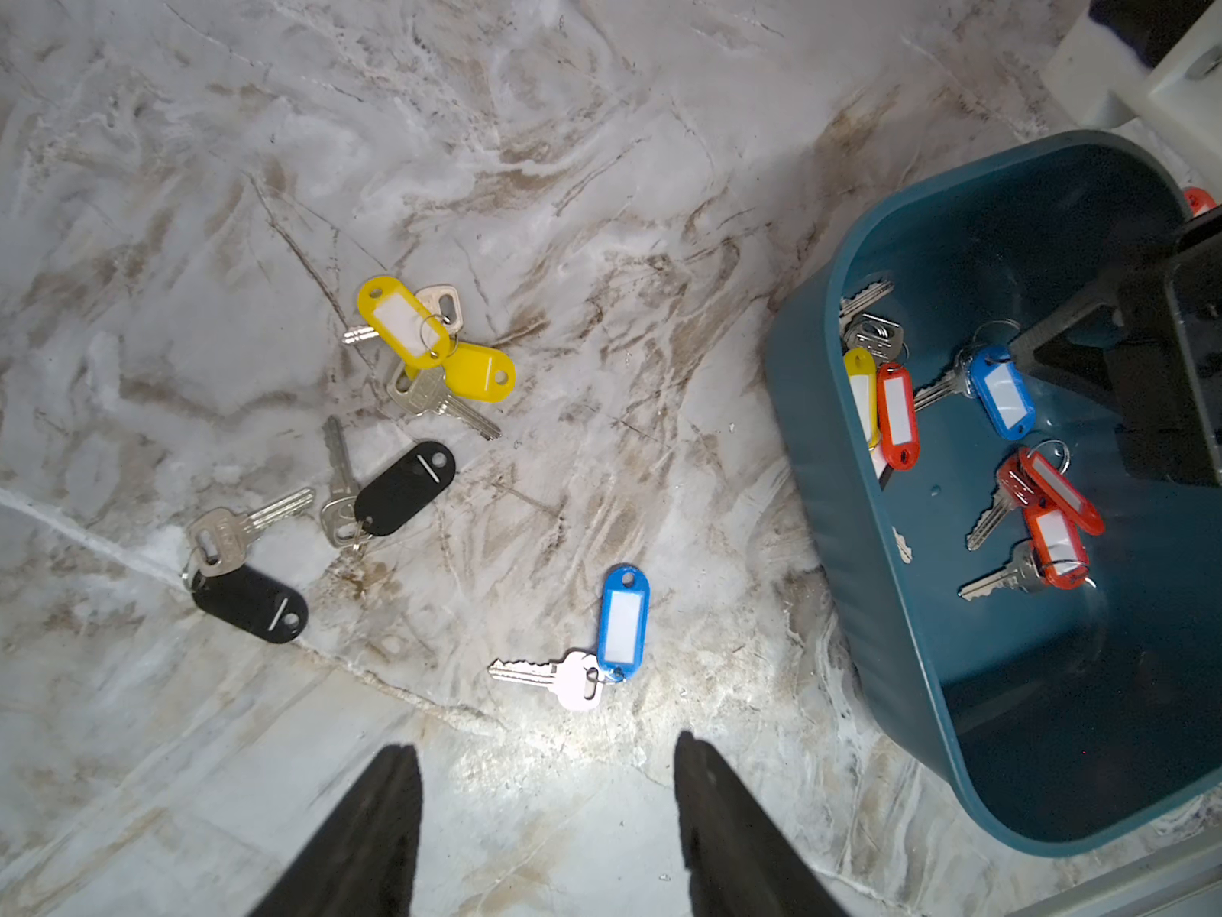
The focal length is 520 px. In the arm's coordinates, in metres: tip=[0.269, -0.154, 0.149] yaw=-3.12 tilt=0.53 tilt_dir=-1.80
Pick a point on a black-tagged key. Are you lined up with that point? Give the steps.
Black-tagged key: pixel (408, 485)
Going straight down, the gripper lands at: (508, 608)
Offset right in the image ≈ -0.043 m
Offset up in the image ≈ 0.052 m
Image right, in the arm's axes = (cos(yaw), sin(yaw)) = (cos(-3.12), sin(-3.12)) = (-1.000, -0.022)
Image up, in the arm's axes = (-sin(yaw), cos(yaw)) = (0.022, -1.000)
Move = offset right × image right + offset up × image up = -0.043 × (-1.000, -0.022) + 0.052 × (0.022, -1.000) = (0.044, -0.051) m
New position = tip + move = (0.269, -0.154) + (0.044, -0.051) = (0.313, -0.205) m
Length of the move = √(0.044² + (-0.051)²) = 0.067 m
Lined up (within 0.02 m)? 0.067 ≥ 0.02, so no
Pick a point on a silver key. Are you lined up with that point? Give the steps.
Silver key: pixel (571, 679)
Going straight down, the gripper lands at: (508, 608)
Offset right in the image ≈ 0.029 m
Offset up in the image ≈ -0.032 m
Image right, in the arm's axes = (cos(yaw), sin(yaw)) = (cos(-3.12), sin(-3.12)) = (-1.000, -0.022)
Image up, in the arm's axes = (-sin(yaw), cos(yaw)) = (0.022, -1.000)
Move = offset right × image right + offset up × image up = 0.029 × (-1.000, -0.022) + (-0.032) × (0.022, -1.000) = (-0.030, 0.031) m
New position = tip + move = (0.269, -0.154) + (-0.030, 0.031) = (0.239, -0.123) m
Length of the move = √((-0.030)² + 0.031²) = 0.043 m
Lined up (within 0.02 m)? 0.043 ≥ 0.02, so no
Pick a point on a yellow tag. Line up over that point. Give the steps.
Yellow tag: pixel (393, 310)
Going straight down, the gripper lands at: (508, 608)
Offset right in the image ≈ -0.048 m
Offset up in the image ≈ 0.122 m
Image right, in the arm's axes = (cos(yaw), sin(yaw)) = (cos(-3.12), sin(-3.12)) = (-1.000, -0.022)
Image up, in the arm's axes = (-sin(yaw), cos(yaw)) = (0.022, -1.000)
Move = offset right × image right + offset up × image up = -0.048 × (-1.000, -0.022) + 0.122 × (0.022, -1.000) = (0.051, -0.121) m
New position = tip + move = (0.269, -0.154) + (0.051, -0.121) = (0.320, -0.275) m
Length of the move = √(0.051² + (-0.121)²) = 0.131 m
Lined up already (within 0.02 m)? 0.131 ≥ 0.02, so no
